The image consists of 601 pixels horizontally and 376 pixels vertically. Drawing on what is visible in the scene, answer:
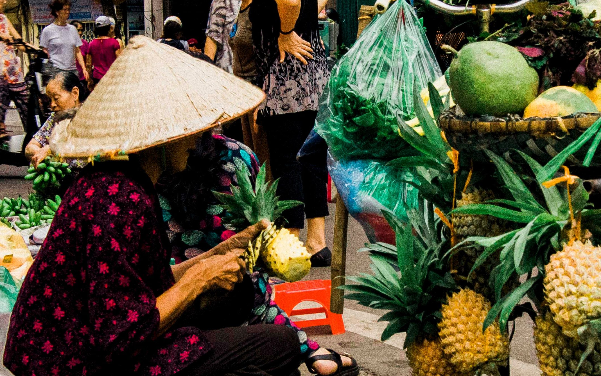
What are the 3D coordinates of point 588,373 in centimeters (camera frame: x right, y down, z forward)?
(61, 39, 208)

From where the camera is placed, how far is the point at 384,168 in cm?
377

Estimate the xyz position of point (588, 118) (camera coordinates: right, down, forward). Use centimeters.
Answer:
(60, -14, 203)

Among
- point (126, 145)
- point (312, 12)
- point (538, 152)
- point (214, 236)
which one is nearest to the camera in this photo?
point (538, 152)

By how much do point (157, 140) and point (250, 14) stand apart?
10.2 feet

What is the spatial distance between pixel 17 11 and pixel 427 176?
30.1 metres

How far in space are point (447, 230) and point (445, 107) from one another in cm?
38

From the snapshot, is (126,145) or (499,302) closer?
(499,302)

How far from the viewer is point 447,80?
265 cm

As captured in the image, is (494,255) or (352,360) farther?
(352,360)

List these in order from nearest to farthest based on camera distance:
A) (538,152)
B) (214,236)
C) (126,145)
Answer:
1. (538,152)
2. (126,145)
3. (214,236)

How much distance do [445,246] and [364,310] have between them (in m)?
2.34

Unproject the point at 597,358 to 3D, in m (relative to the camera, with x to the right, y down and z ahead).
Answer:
(0.63, 0.36, 2.08)

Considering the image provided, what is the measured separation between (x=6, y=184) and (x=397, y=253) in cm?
829

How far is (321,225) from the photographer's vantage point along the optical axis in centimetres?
568

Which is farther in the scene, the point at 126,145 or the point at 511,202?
the point at 126,145

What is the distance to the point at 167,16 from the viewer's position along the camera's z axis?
21.5 meters

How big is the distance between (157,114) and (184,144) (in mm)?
117

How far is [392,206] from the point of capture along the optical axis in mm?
3725

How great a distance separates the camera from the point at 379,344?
14.0 feet

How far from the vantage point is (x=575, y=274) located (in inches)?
77.4

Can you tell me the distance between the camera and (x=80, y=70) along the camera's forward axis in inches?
504

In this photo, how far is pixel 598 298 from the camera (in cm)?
194
